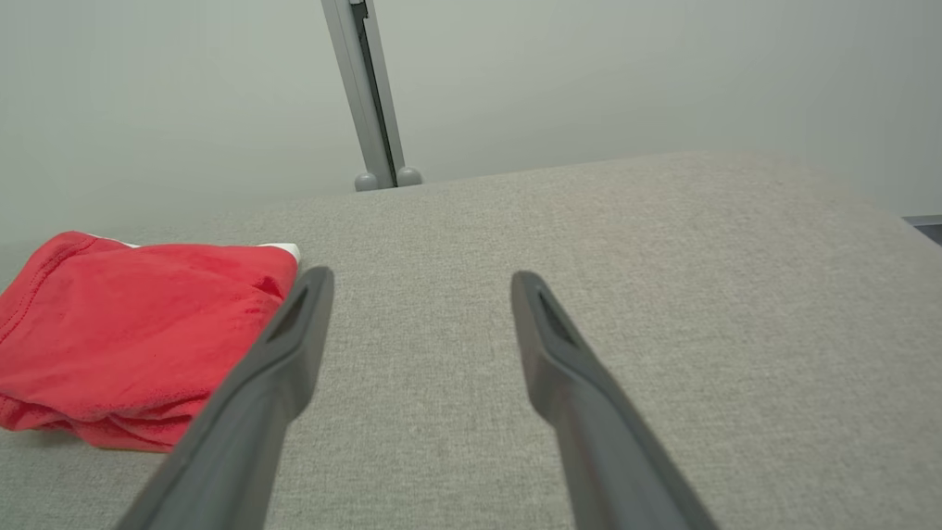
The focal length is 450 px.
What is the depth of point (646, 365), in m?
0.234
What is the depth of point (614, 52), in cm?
61.6
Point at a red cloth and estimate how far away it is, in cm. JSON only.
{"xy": [106, 344], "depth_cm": 24.3}
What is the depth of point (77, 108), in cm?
69.6
